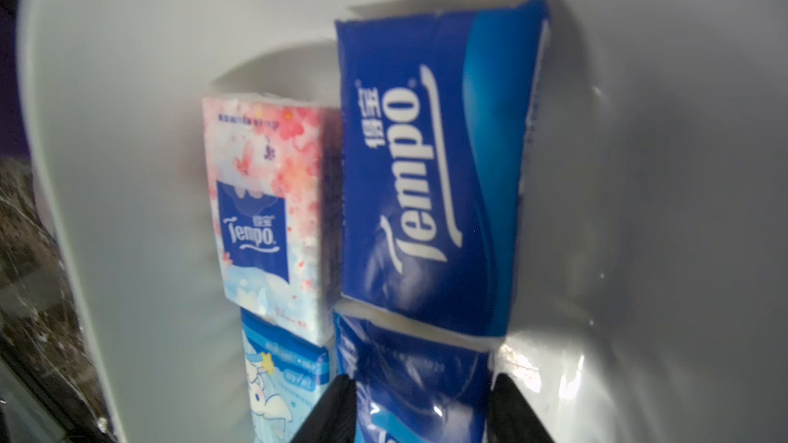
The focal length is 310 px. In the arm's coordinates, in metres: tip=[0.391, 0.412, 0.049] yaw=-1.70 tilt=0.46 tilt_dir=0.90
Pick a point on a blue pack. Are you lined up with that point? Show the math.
Blue pack: pixel (420, 426)
Where the gripper would land: (419, 385)
Offset right in the picture: about 0.003 m
Offset up in the picture: about -0.009 m
Picture right, in the arm's axes = (cos(yaw), sin(yaw)) = (cos(-1.70), sin(-1.70)) = (-0.129, -0.992)
Picture up, in the arm's axes = (-sin(yaw), cos(yaw)) = (0.992, -0.129)
Move = offset right * picture right + offset up * picture up = 0.003 * (-0.129, -0.992) + (-0.009) * (0.992, -0.129) = (-0.009, -0.002) m
Target = tip + move = (0.391, 0.412) + (-0.009, -0.002) = (0.382, 0.410) m
Distance to move = sqrt((-0.009)^2 + (-0.002)^2) = 0.009 m
Lined up (within 0.02 m)? 0.009 < 0.02, so yes
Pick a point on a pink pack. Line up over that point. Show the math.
Pink pack: pixel (269, 214)
Where the gripper would land: (419, 385)
Offset right in the picture: about -0.048 m
Offset up in the picture: about 0.048 m
Picture right, in the arm's axes = (cos(yaw), sin(yaw)) = (cos(-1.70), sin(-1.70)) = (-0.129, -0.992)
Picture up, in the arm's axes = (-sin(yaw), cos(yaw)) = (0.992, -0.129)
Move = offset right * picture right + offset up * picture up = -0.048 * (-0.129, -0.992) + 0.048 * (0.992, -0.129) = (0.054, 0.041) m
Target = tip + move = (0.391, 0.412) + (0.054, 0.041) = (0.445, 0.453) m
Distance to move = sqrt(0.054^2 + 0.041^2) = 0.068 m
Lined up to begin with (within 0.02 m)? 0.068 >= 0.02, so no
